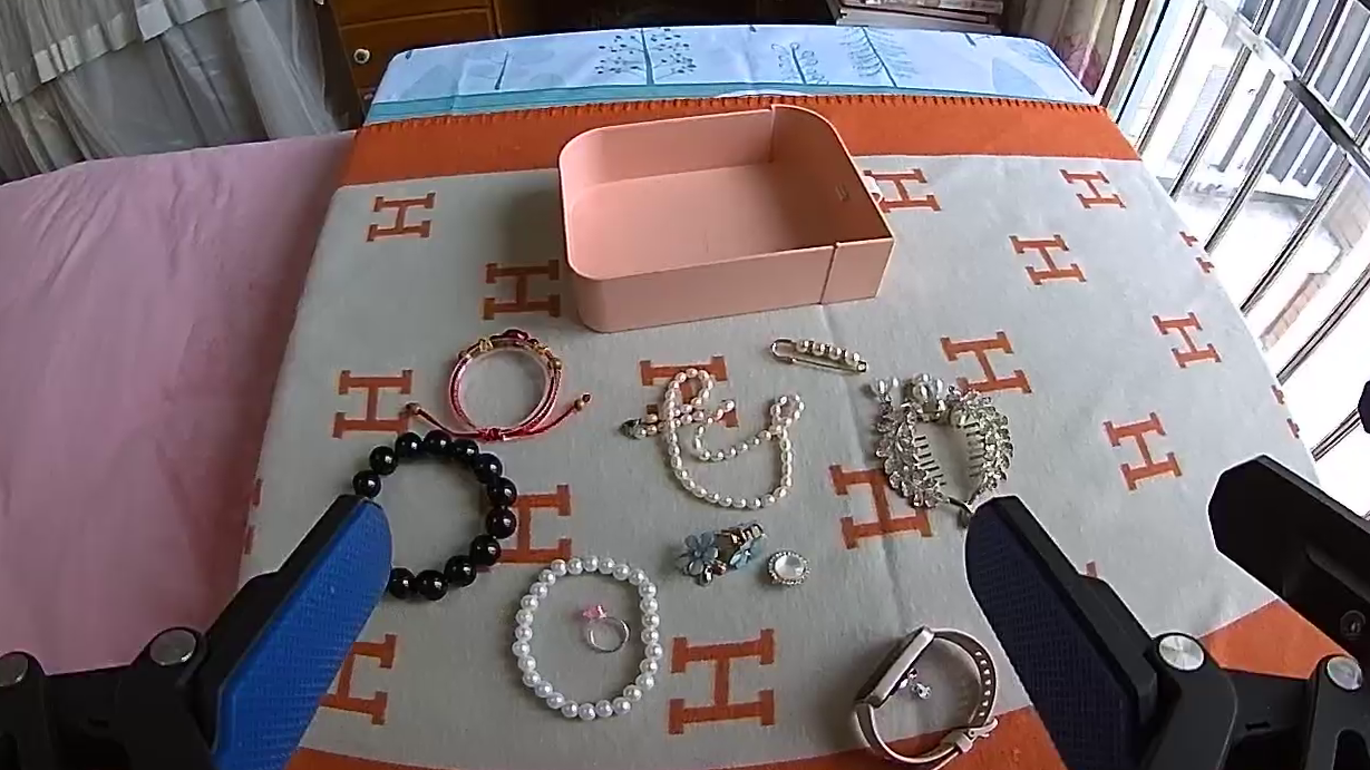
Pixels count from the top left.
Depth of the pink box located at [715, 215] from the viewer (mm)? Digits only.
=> 437
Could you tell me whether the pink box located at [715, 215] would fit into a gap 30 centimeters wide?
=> Yes.
